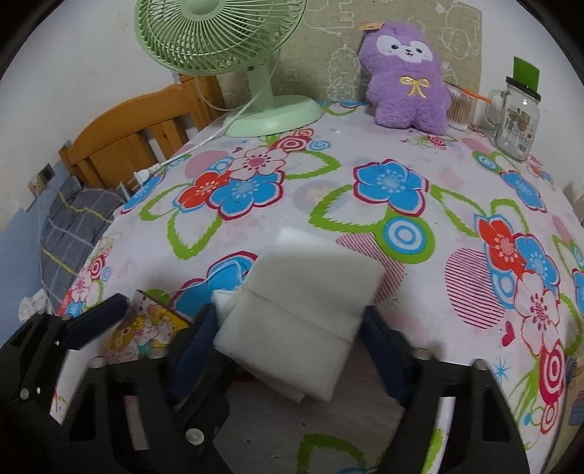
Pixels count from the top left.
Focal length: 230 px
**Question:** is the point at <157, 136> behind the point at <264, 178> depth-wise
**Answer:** yep

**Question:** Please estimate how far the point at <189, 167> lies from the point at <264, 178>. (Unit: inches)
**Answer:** 4.9

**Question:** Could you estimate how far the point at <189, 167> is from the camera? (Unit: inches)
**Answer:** 10.5

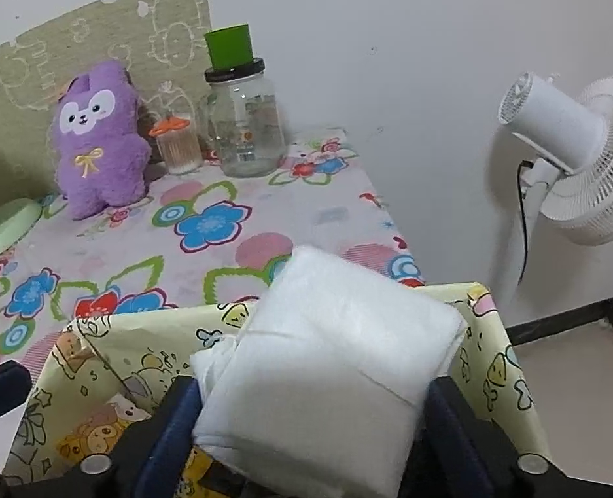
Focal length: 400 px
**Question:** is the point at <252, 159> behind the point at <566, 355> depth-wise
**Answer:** nope

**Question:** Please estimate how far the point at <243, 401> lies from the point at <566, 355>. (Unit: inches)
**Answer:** 50.1

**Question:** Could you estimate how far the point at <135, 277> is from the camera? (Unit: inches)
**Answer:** 14.4

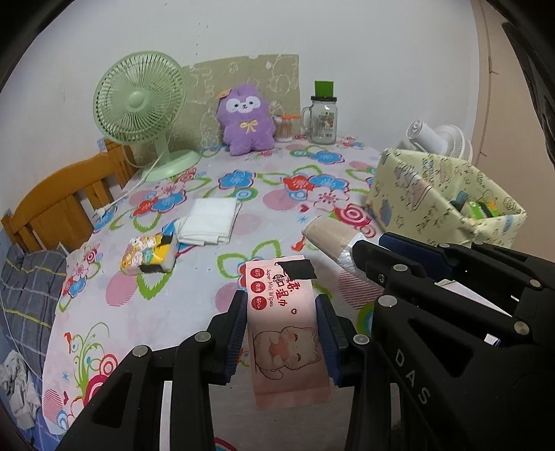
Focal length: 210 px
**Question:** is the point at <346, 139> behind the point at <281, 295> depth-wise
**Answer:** yep

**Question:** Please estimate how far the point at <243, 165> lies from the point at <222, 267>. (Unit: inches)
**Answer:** 11.8

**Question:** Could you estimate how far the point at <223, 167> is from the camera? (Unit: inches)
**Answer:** 18.1

